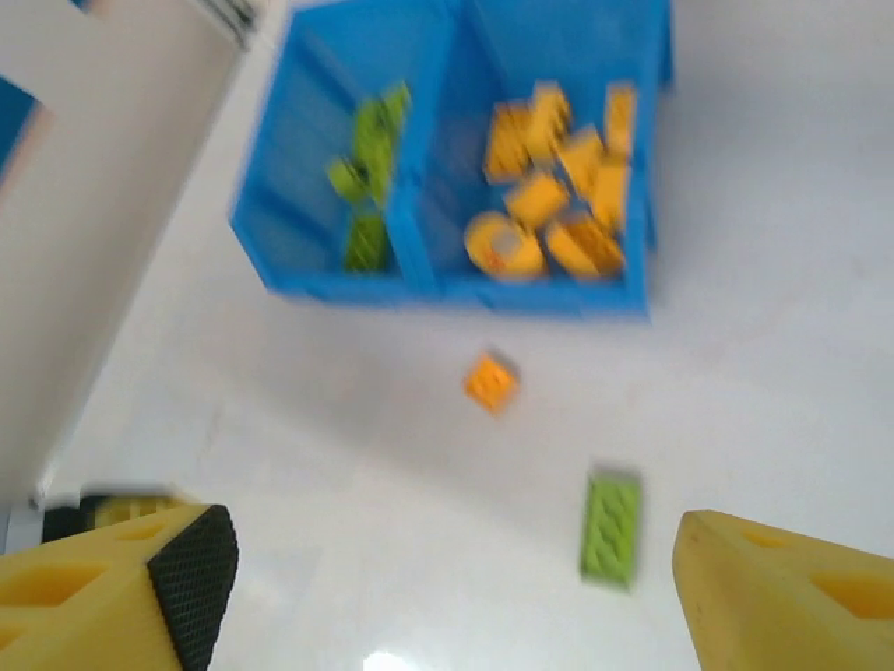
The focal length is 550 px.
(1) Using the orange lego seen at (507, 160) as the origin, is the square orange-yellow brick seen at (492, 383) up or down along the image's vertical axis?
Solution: down
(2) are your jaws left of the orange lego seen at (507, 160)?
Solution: yes
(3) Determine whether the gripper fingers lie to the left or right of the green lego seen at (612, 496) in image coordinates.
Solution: left
